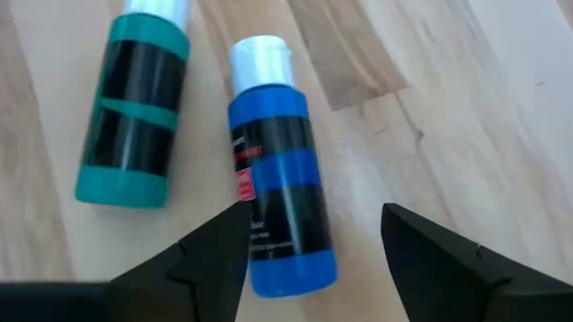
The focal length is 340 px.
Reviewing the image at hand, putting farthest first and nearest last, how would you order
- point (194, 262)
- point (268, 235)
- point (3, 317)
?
point (268, 235), point (194, 262), point (3, 317)

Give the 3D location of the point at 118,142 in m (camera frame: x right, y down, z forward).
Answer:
(-0.062, -0.007, 0.123)

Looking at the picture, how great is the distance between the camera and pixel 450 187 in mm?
153

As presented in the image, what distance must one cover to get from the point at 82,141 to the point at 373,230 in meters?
0.14

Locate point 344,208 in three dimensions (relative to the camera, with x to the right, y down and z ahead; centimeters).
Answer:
(2.6, 2.1, 15.0)

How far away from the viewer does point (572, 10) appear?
17.1 cm

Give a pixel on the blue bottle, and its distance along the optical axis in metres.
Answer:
(280, 204), 0.119 metres

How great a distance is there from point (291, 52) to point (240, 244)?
10.7 centimetres

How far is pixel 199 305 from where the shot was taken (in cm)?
6.1

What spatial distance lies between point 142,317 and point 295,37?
0.491 ft

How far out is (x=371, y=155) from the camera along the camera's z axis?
6.11 inches

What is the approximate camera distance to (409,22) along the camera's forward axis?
6.63 inches

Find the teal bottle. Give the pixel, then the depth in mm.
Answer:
(135,115), 125 mm

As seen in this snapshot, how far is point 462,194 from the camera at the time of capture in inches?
5.98

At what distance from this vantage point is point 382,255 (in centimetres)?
14.7

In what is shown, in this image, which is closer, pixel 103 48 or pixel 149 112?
pixel 149 112

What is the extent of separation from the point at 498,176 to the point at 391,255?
9.0 cm

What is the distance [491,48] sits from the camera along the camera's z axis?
0.17m

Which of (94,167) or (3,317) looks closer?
(3,317)
